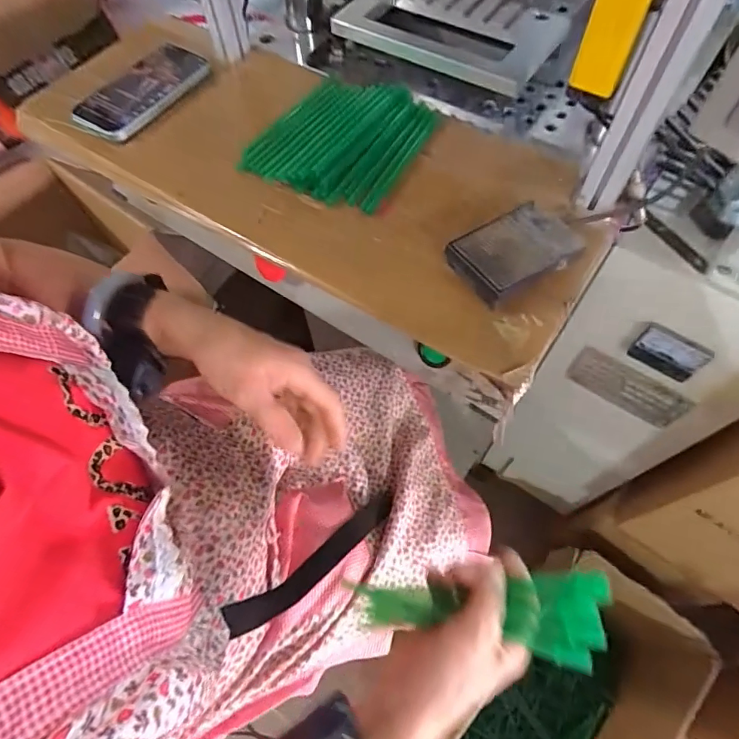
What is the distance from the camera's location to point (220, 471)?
1.378ft

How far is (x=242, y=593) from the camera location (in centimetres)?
39.1

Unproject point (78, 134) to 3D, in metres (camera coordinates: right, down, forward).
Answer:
(-0.322, -0.259, 0.521)

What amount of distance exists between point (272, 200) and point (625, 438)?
639 millimetres

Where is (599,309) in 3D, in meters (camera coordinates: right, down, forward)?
(0.280, -0.073, 0.574)

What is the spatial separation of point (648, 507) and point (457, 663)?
589 millimetres

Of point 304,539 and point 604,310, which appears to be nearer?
point 304,539

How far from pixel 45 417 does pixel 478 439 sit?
1020 mm

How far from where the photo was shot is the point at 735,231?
489 millimetres

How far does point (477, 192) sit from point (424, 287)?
123 millimetres

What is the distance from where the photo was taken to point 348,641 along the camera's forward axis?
1.630 feet

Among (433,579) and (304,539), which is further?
(304,539)

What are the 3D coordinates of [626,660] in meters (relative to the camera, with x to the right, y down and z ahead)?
(0.544, 0.617, 1.000)

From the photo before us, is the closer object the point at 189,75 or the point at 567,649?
the point at 567,649

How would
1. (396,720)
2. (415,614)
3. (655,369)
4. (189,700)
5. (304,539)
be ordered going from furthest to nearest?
(655,369)
(304,539)
(415,614)
(396,720)
(189,700)

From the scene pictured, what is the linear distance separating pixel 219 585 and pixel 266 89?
0.54 m

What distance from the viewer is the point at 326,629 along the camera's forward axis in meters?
0.46

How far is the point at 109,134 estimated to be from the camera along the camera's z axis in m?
0.51

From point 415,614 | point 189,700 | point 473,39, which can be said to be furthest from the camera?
point 473,39

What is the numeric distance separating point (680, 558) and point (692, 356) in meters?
0.43

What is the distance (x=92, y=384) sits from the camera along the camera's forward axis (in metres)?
0.28

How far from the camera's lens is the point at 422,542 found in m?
0.56

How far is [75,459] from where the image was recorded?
249mm
